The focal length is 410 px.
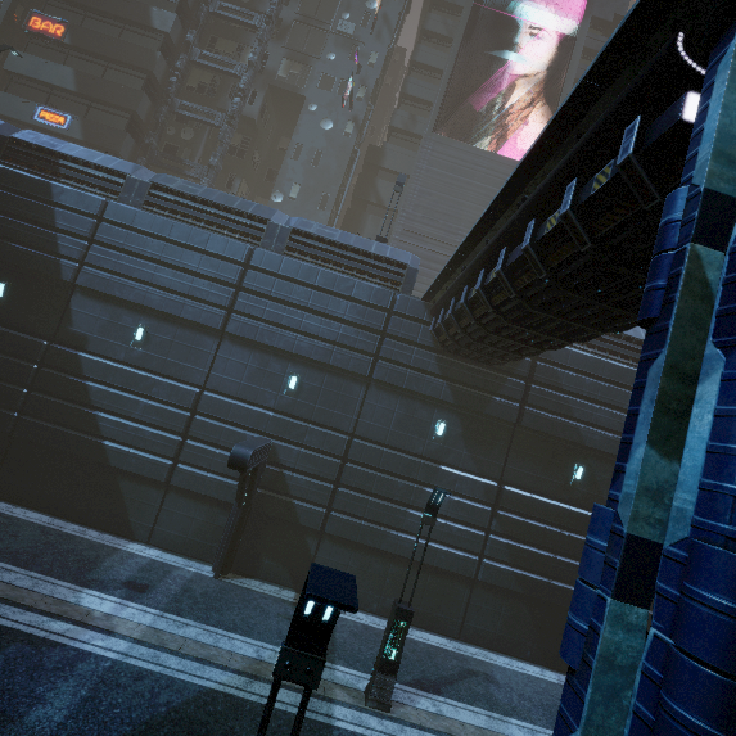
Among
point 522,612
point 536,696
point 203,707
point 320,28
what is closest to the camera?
point 203,707

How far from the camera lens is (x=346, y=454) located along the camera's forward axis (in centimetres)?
1600

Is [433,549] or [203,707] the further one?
[433,549]

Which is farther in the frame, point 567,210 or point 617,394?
point 617,394

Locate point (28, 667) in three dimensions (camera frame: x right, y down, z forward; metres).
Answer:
(-6.86, 6.04, 8.23)

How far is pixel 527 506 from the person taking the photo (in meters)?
15.8

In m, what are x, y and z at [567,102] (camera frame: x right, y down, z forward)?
(2.93, -3.92, 6.08)

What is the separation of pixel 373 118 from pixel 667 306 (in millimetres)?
47617

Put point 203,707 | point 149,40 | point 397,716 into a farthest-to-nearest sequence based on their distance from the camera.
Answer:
point 149,40
point 397,716
point 203,707

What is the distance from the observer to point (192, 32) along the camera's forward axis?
28.0m

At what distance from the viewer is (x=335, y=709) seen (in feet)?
32.4

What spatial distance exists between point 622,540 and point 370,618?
46.3 feet

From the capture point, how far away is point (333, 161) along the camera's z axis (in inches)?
1183

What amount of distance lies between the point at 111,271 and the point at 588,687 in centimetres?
1819

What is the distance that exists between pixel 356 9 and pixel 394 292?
28.6m

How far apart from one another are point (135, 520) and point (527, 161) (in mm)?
16617

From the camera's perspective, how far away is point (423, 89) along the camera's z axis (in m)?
32.7

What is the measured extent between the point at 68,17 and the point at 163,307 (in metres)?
26.9

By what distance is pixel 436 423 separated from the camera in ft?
53.0

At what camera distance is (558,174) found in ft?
22.2

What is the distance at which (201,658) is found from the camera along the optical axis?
397 inches

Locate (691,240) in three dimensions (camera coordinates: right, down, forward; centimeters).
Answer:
(276, -109, 355)
